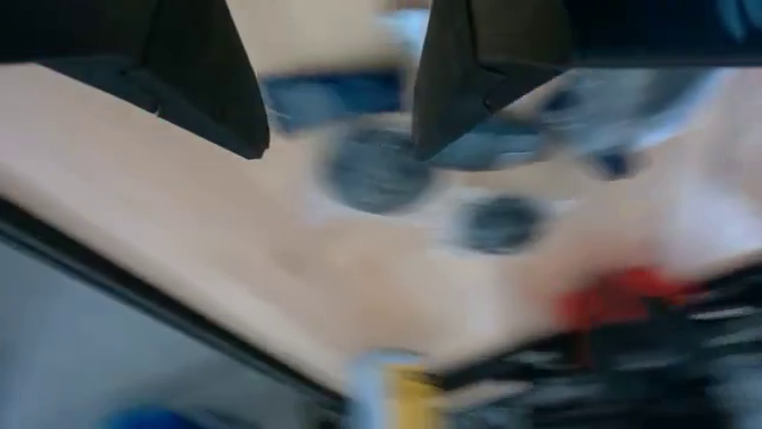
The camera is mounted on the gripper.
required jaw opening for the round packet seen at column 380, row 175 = 8.5 cm
